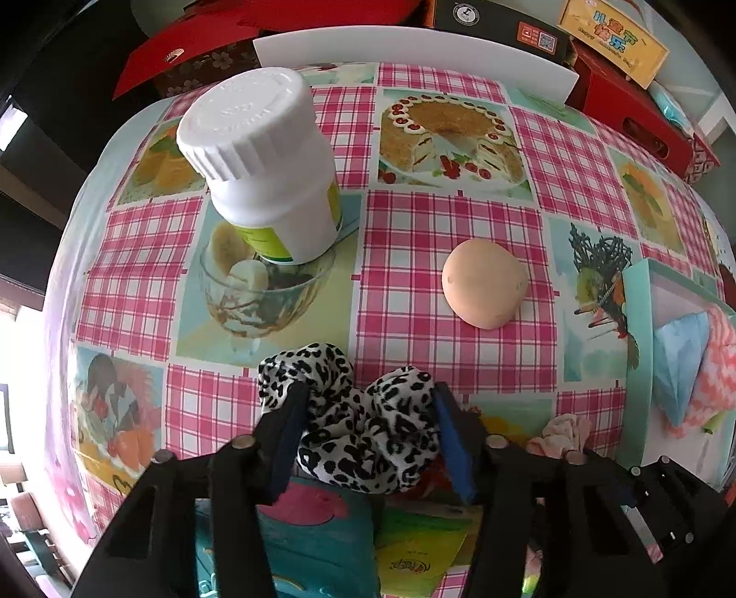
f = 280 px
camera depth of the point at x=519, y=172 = 17.1 centimeters.
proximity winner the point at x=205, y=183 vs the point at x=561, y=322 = The point at x=561, y=322.
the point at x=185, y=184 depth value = 17.6 centimeters.
